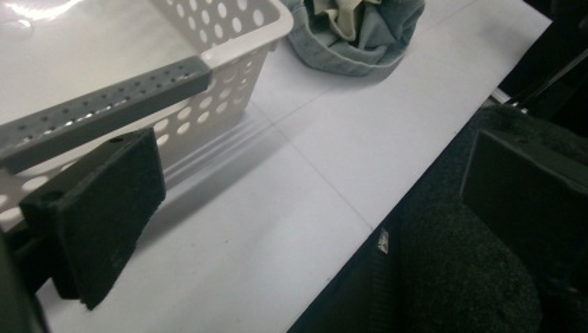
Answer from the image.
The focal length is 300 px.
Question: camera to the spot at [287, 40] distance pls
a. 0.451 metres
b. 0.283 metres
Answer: b

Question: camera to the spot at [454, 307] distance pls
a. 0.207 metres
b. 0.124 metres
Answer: a

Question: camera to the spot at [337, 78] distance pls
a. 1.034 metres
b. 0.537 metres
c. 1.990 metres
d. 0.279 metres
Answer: d

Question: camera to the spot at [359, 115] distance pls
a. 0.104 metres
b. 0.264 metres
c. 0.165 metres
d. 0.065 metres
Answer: b

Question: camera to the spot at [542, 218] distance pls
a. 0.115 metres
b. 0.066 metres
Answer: b

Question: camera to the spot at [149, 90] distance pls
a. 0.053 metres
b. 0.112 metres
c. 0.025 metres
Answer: b

